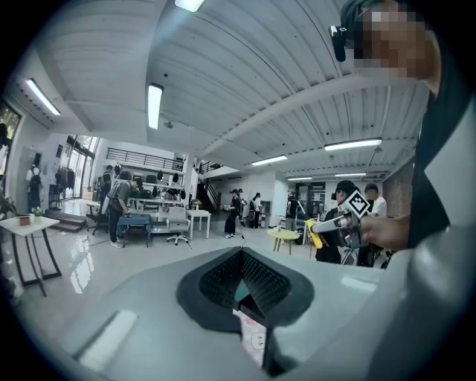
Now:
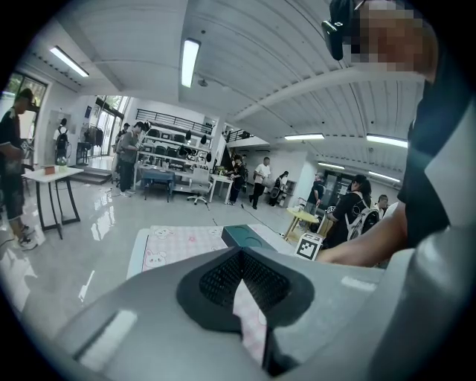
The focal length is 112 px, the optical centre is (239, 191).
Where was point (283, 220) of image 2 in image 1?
[268, 241]
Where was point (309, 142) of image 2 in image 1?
[274, 163]
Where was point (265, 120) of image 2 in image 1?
[232, 150]
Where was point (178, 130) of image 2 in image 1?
[149, 170]
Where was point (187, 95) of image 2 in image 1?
[155, 136]
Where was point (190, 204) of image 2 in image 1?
[170, 245]
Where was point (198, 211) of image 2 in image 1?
[181, 251]
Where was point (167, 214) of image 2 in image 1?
[149, 261]
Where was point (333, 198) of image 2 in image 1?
[309, 206]
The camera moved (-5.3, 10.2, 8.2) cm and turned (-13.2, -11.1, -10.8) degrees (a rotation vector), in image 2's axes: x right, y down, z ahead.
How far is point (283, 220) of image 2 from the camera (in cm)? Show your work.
In image 1: (268, 241)
Lens distortion: small
With the camera's turn undone = (268, 241) rotated by (13.2, 11.1, 10.8) degrees = (282, 221)
Shift in x = 282 - 283 = -1 px, too small to triangulate
Estimated depth: about 316.4 cm
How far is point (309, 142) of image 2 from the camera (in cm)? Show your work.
In image 1: (274, 163)
Lens distortion: too large to triangulate
Estimated depth: about 337.0 cm
